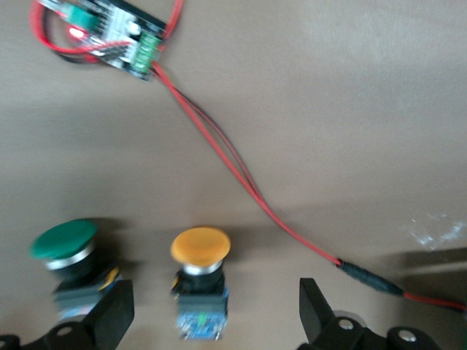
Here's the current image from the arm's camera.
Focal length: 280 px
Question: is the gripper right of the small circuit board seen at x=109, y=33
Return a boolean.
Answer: True

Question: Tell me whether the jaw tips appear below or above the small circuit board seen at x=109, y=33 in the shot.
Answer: Below

